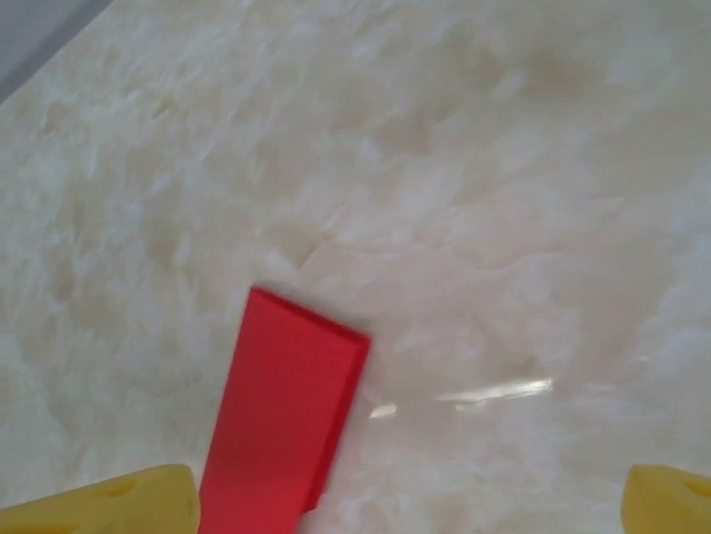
**Question:** i need the depth for the red paper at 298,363
I need it in cm. Leave out the unit.
**Answer:** 27.6

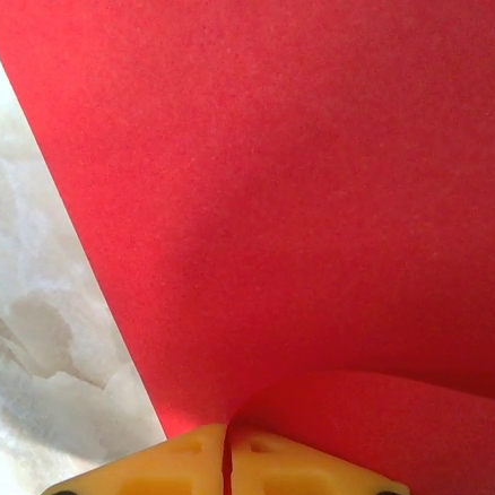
**Question:** i need the depth for the red sheet at 312,185
I need it in cm. Leave out the unit.
**Answer:** 5.8

